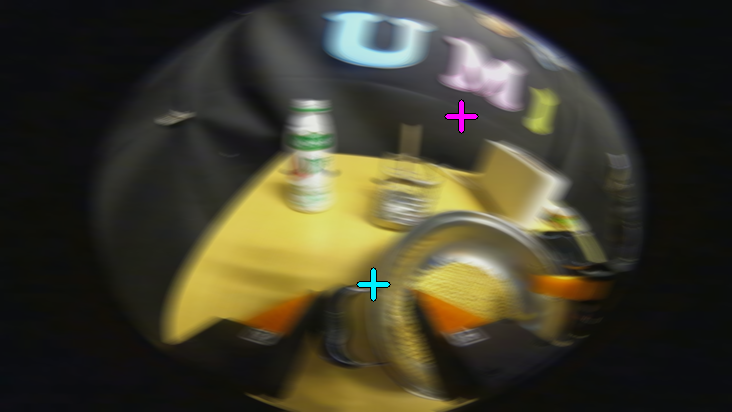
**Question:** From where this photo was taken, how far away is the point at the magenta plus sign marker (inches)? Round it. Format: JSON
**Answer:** {"value_in": 21}

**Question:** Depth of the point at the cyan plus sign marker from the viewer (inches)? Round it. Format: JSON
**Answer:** {"value_in": 8}

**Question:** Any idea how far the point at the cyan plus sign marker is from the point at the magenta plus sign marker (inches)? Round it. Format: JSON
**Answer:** {"value_in": 26}

